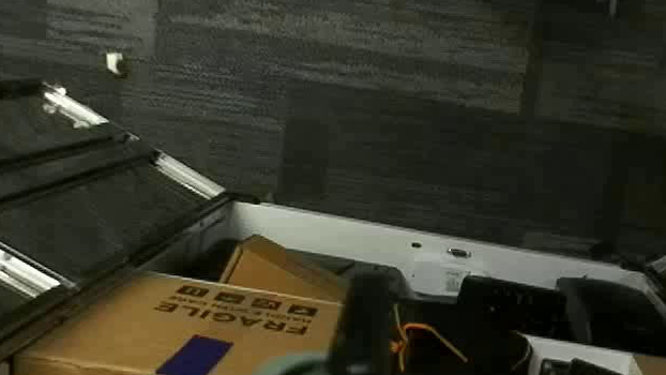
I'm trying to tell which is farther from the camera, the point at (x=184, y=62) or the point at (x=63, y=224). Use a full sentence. From the camera's viewpoint, the farther of the point at (x=184, y=62) and the point at (x=63, y=224) is the point at (x=184, y=62).
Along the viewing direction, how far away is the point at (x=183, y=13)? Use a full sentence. The estimated depth of the point at (x=183, y=13) from the camera is 126 centimeters.
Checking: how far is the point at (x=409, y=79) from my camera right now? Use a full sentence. In camera coordinates, the point at (x=409, y=79) has a depth of 120 centimeters.
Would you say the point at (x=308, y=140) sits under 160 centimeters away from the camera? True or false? True.
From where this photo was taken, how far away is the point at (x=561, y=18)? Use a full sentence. The point at (x=561, y=18) lies at roughly 116 centimeters from the camera.
